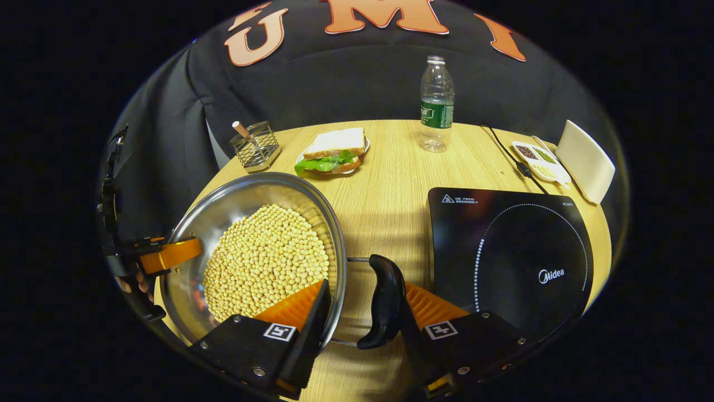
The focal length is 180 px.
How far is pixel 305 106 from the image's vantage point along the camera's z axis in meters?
0.47

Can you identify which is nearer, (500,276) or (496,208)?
(500,276)

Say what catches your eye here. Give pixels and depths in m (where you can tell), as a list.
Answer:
- cooktop (507, 251)
- sandwich (332, 151): 0.276 m

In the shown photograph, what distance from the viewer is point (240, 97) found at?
1.354 feet

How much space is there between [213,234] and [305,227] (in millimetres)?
160

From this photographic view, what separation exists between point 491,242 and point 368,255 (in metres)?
0.14

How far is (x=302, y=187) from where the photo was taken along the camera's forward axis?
0.17m

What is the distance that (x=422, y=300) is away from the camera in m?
0.09

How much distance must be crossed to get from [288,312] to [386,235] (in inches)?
6.12

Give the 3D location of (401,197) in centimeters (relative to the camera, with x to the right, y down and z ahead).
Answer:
(6.4, -1.3, 25.1)

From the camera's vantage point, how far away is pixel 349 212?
9.74 inches

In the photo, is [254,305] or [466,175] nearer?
[254,305]

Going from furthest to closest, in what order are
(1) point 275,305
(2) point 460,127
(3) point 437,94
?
(2) point 460,127 → (3) point 437,94 → (1) point 275,305

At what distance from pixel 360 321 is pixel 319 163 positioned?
257 millimetres

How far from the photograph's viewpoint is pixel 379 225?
0.23m

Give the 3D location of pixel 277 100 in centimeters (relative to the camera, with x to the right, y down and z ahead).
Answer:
(-26.0, -38.7, 44.1)

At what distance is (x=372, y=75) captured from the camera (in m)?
0.36

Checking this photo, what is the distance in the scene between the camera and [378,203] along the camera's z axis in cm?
25.0
